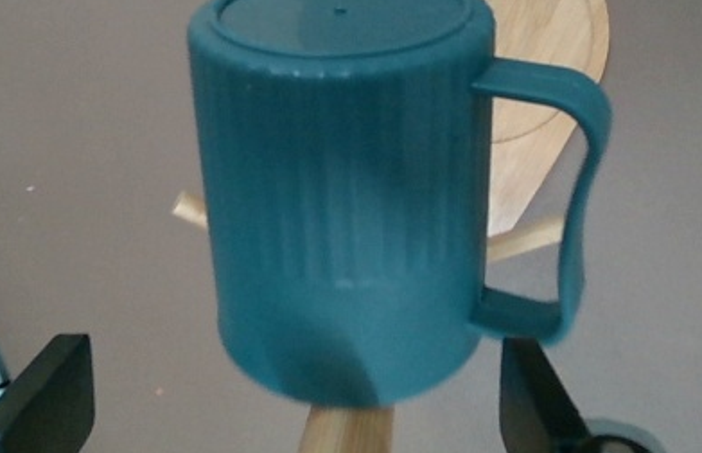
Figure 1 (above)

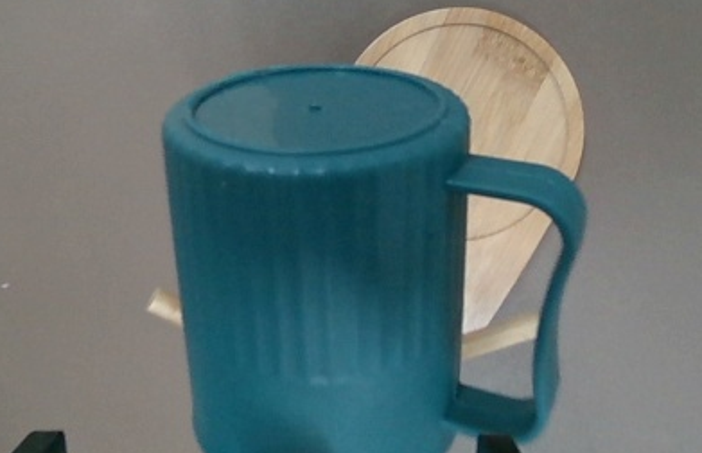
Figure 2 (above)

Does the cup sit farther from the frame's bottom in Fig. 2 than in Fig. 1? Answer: No.
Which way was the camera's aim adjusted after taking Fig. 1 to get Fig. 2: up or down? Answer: Up.
